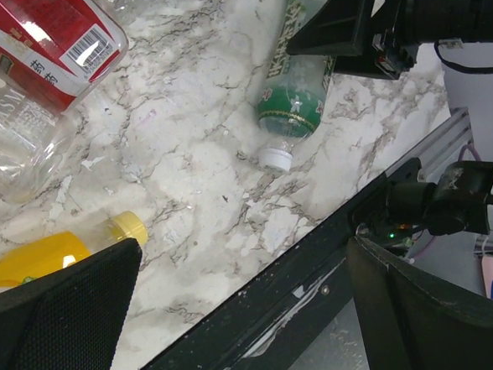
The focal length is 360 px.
What's the lateral misalignment of the marble at (158, 164) relative to the jaws?
(1) 8 cm to the right
(2) 8 cm to the left
-> 2
Distance of the green bottle at (289, 107) from the lens?
(1) 88 cm
(2) 55 cm
(3) 34 cm
-> 3
Would the gripper have to move left or right to meet the green bottle at (289, 107)?
(1) right
(2) left
-> 1
What is the separation between the fingertips and the yellow bottle at (45, 256)?
(1) 15 cm
(2) 7 cm
(3) 70 cm
(4) 32 cm
-> 1
